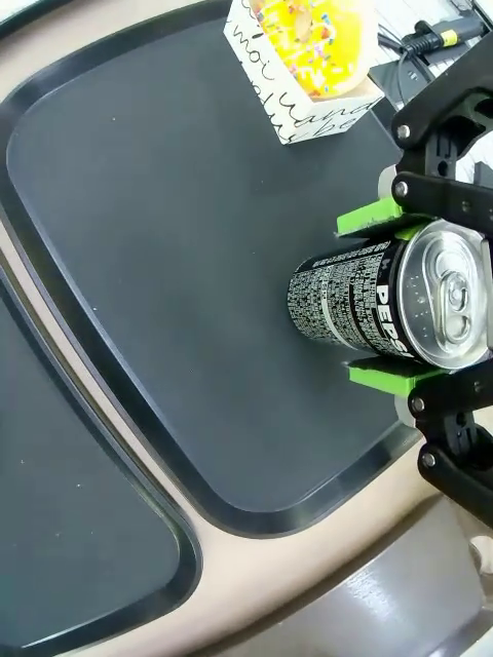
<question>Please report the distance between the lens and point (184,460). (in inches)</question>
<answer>About 8.1 inches.</answer>
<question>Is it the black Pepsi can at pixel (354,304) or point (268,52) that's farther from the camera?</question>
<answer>That's point (268,52).</answer>
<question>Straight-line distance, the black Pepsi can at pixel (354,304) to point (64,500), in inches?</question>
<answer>Best guess: 7.9 inches.</answer>
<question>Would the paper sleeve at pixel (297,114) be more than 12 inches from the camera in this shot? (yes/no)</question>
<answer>no</answer>
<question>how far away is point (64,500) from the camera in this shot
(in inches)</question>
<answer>I'd say 7.3 inches.</answer>
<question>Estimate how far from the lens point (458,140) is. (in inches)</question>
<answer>Maybe 3.5 inches.</answer>
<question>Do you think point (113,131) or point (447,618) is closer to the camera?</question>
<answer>Point (113,131) is nearer.</answer>
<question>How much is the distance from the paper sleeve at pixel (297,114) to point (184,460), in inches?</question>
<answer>That's roughly 8.4 inches.</answer>
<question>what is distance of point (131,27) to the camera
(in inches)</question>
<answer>It's about 7.5 inches away.</answer>
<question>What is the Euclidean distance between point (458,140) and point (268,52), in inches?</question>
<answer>I'd say 6.1 inches.</answer>
